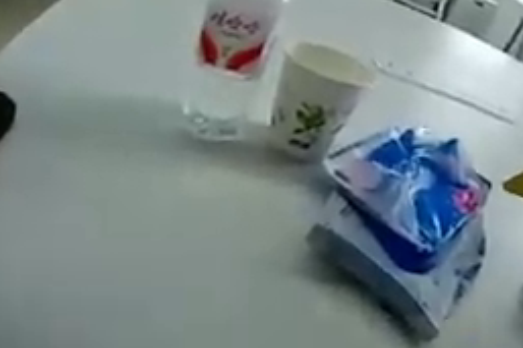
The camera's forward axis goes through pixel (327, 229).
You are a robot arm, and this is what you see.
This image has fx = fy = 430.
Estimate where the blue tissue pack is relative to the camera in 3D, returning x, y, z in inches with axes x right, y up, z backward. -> (2.1, 0.0, -11.5)
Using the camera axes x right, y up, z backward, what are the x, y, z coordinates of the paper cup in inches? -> (-0.2, 3.5, -11.8)
